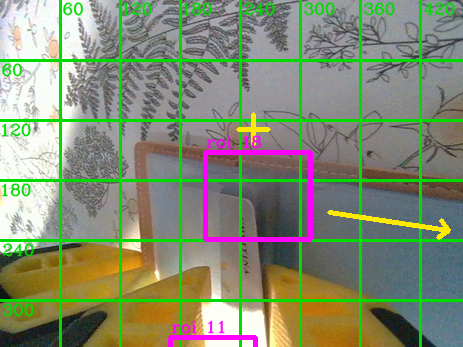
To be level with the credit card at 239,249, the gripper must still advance 0.9 cm.
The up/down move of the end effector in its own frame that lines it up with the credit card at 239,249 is 0.6 cm up.
